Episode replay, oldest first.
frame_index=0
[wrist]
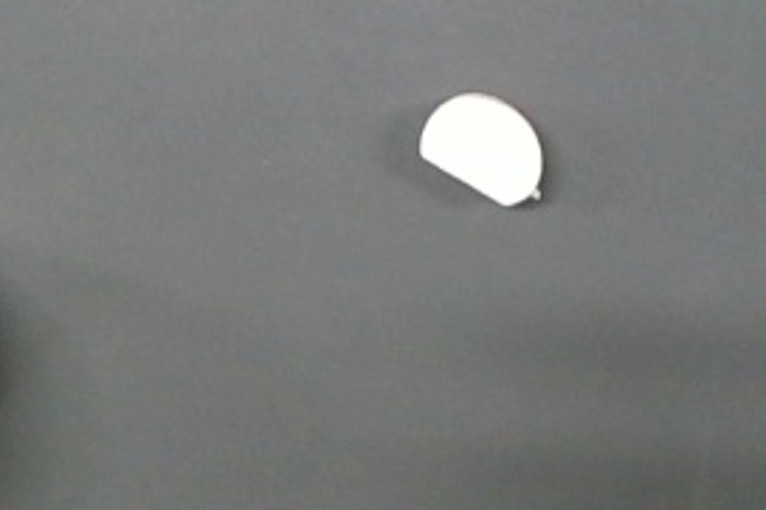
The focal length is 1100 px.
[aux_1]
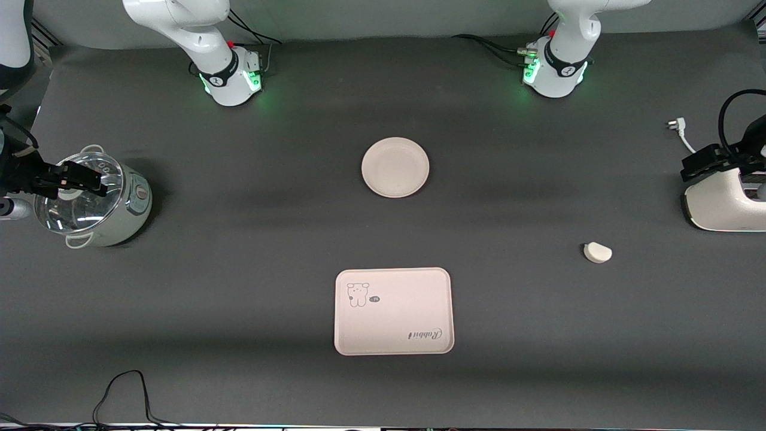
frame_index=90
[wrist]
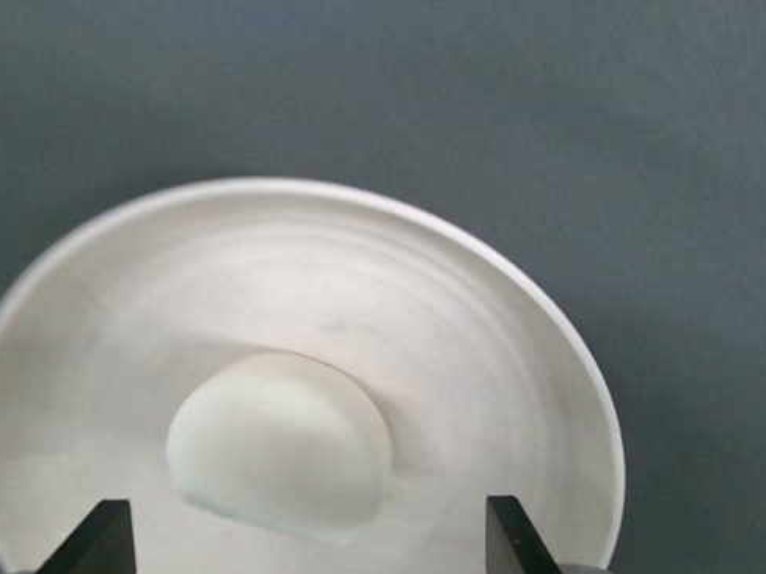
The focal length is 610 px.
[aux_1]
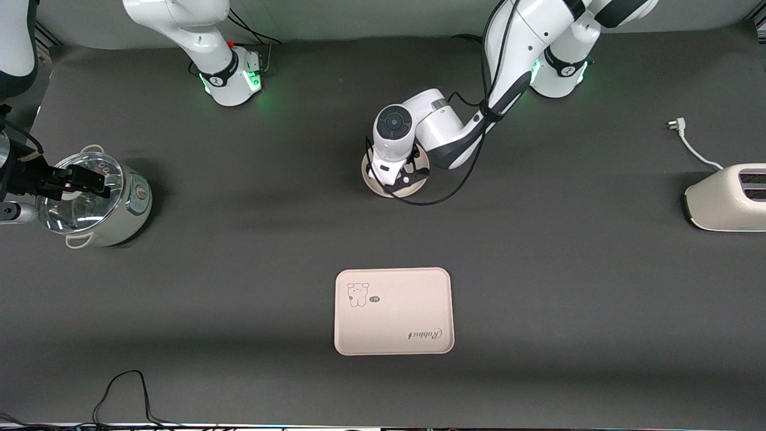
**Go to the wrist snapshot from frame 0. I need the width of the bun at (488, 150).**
About 6.3 centimeters

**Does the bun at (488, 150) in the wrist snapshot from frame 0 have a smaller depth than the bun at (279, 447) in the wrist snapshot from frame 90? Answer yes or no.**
No

